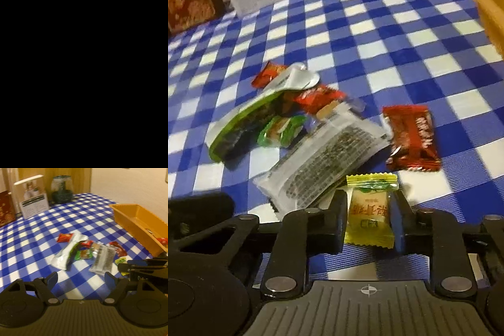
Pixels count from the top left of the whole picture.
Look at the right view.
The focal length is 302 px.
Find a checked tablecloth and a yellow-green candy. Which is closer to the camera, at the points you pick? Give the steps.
Checked tablecloth: at (377, 25), depth: about 33.3 cm
Yellow-green candy: at (370, 215), depth: about 13.4 cm
Depths: 13.4 < 33.3
Closer: yellow-green candy
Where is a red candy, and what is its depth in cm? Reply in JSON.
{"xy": [317, 95], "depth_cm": 23.4}
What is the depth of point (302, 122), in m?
0.220
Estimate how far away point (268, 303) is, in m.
0.051
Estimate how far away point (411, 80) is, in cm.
25.1
